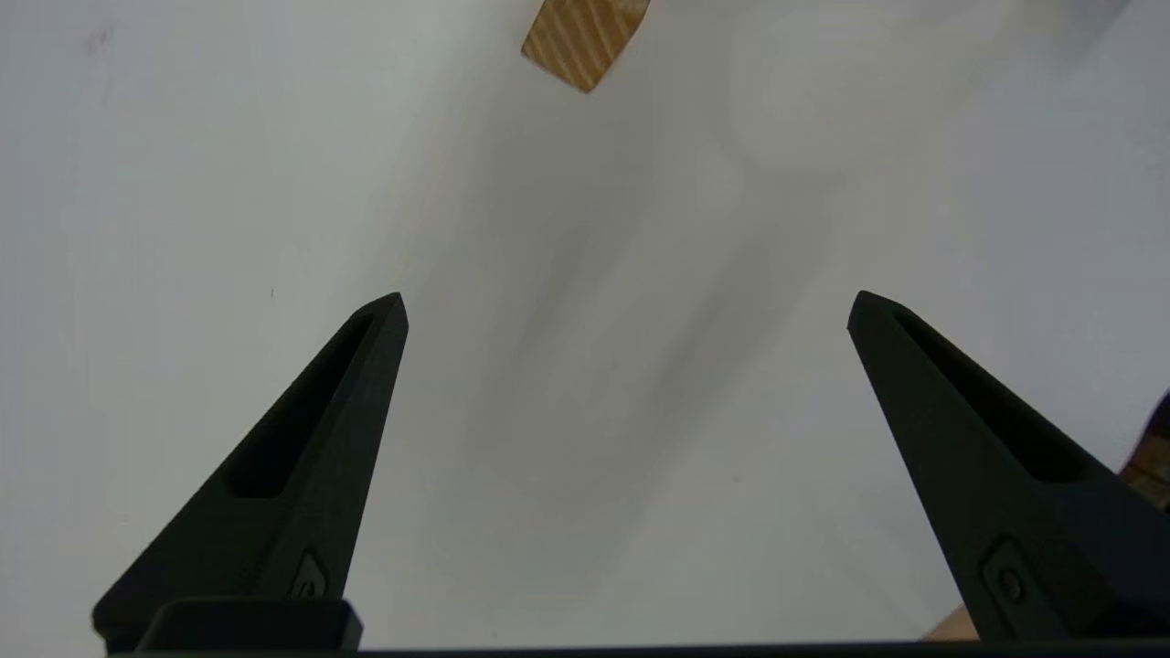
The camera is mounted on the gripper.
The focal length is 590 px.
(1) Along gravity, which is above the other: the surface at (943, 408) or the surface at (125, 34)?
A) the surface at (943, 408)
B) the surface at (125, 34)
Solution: A
